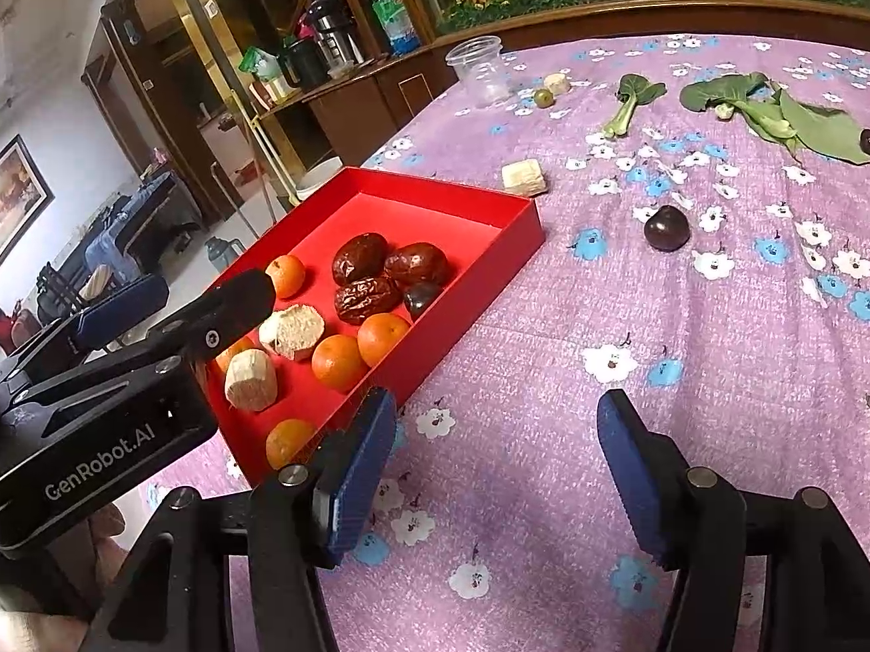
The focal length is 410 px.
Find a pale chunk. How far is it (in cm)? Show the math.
Pixel: (525, 175)
Opposite edges: (503, 185), (545, 174)
Apparent size = √((545 − 503)² + (185 − 174)²) = 43 px
True size ≈ 3.3 cm
Distance from the camera = focal length × true size ÷ apparent size = 410 × 3.3 ÷ 43 = 31.5 cm
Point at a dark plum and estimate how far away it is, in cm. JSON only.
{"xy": [666, 227], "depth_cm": 22.3}
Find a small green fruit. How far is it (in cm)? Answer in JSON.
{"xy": [543, 97], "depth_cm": 43.8}
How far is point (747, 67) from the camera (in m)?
0.40
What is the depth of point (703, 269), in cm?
21.5
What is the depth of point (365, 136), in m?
1.58
